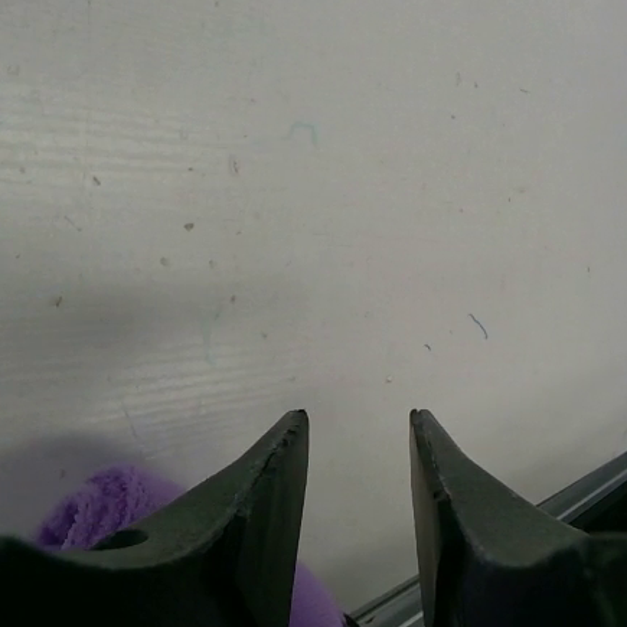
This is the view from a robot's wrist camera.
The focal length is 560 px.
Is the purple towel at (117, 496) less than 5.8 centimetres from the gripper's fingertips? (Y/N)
N
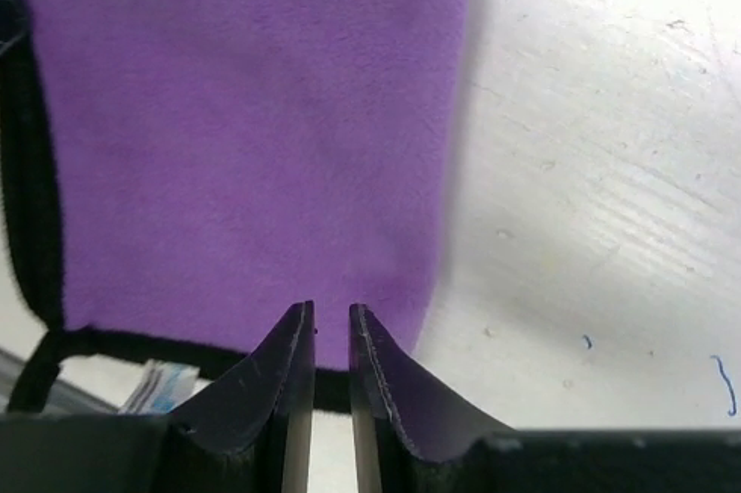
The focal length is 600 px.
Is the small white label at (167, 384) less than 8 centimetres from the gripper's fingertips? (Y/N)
N
